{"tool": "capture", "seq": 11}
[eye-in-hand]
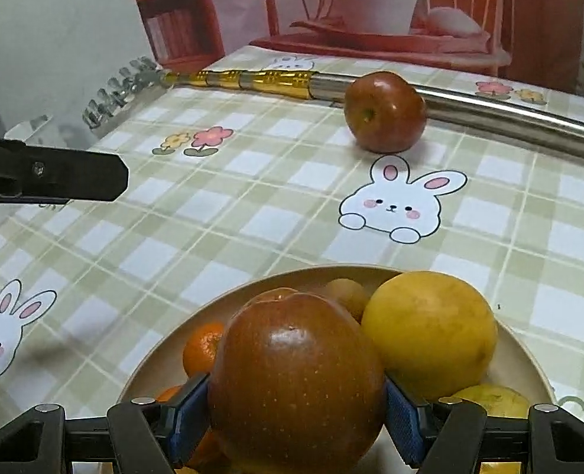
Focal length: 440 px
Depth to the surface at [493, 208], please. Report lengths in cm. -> I'd say 32.5 cm.
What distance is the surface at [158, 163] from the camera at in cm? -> Approximately 47.3 cm.
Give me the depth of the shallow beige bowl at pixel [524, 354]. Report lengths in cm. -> Approximately 19.3 cm.
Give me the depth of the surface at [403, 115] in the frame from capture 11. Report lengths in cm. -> Maybe 36.6 cm.
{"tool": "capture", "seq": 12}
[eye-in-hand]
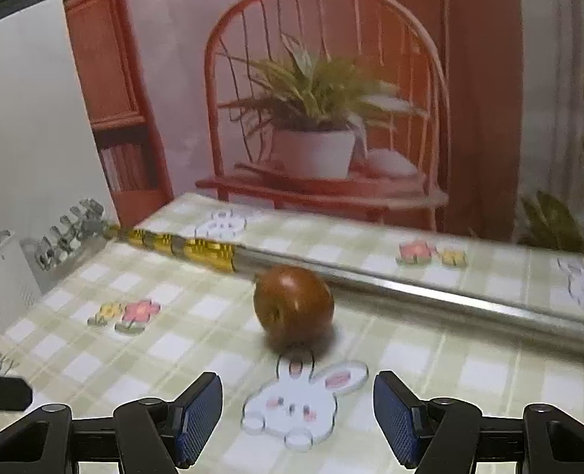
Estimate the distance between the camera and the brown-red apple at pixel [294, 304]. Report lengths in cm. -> 39.2 cm.
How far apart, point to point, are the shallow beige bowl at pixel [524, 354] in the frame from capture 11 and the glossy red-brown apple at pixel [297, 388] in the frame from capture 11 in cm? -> It comes to 14.2 cm.
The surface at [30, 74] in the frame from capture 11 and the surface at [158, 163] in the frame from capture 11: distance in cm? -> Around 133.3 cm.
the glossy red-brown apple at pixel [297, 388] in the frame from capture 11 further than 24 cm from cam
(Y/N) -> N
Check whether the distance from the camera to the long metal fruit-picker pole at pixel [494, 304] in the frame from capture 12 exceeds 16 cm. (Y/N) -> Y
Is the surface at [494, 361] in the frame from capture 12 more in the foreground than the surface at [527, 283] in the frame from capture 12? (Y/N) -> Y
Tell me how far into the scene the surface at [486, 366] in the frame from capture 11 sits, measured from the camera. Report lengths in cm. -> It's about 18.7 cm away.
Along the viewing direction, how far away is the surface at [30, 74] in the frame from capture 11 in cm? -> It's about 136.7 cm away.
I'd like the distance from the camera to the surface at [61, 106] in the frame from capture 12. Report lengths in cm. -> The surface at [61, 106] in the frame from capture 12 sits about 137.4 cm away.
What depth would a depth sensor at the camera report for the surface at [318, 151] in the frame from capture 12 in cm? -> It's 83.5 cm away.
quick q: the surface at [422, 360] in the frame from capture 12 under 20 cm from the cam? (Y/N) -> N
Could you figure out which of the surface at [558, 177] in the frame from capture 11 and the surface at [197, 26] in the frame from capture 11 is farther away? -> Probably the surface at [197, 26] in the frame from capture 11.
